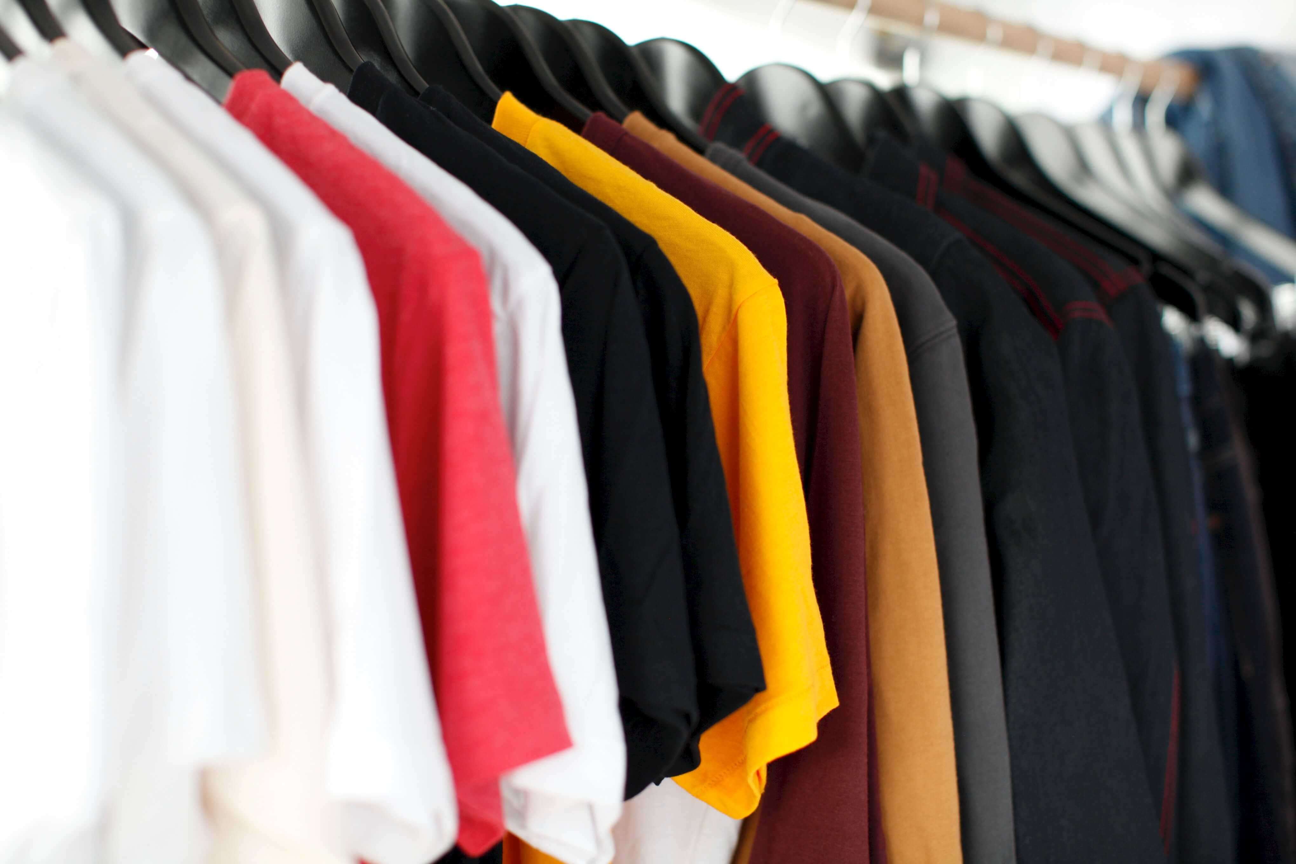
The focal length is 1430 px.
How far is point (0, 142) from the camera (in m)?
0.577
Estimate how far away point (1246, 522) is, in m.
1.062
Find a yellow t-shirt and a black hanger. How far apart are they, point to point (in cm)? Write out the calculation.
Yellow t-shirt: pixel (744, 456), depth ~ 71.1 cm
Black hanger: pixel (1137, 220), depth ~ 113.4 cm
Gap in the image plane ~ 38.6 cm
Depth gap = 113.4 - 71.1 = 42.3 cm
Distance = sqrt(gap in the image plane**2 + depth gap**2) = sqrt(38.6**2 + 42.3**2) = 57.3 cm
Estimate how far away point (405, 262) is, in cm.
62.0
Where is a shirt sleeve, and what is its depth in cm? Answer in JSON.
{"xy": [467, 540], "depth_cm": 59.2}
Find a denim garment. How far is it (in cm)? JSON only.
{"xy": [1091, 444], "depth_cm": 91.3}
